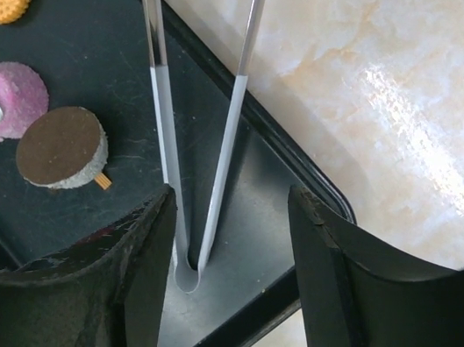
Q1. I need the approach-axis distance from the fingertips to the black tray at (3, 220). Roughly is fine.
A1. The black tray at (3, 220): 6 cm.

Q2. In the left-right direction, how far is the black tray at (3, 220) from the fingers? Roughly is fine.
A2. 19 cm left, roughly.

